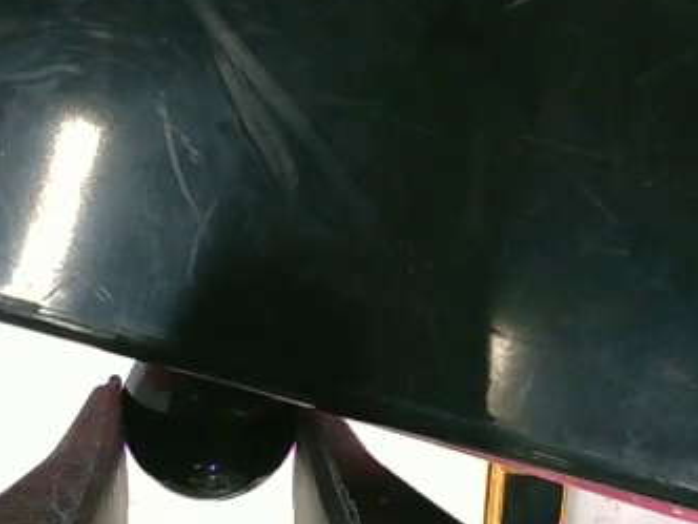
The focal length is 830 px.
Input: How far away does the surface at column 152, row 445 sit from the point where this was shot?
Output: 12.8 centimeters
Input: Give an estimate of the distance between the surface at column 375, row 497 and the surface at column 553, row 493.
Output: 20.0 centimeters
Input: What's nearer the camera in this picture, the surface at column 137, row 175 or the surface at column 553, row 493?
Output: the surface at column 137, row 175
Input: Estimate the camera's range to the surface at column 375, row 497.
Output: 9.7 centimeters
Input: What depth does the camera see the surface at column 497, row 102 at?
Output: 10.0 centimeters
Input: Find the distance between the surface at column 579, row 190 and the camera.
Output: 10.2 centimeters
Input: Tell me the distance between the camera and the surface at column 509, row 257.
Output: 10.3 centimeters
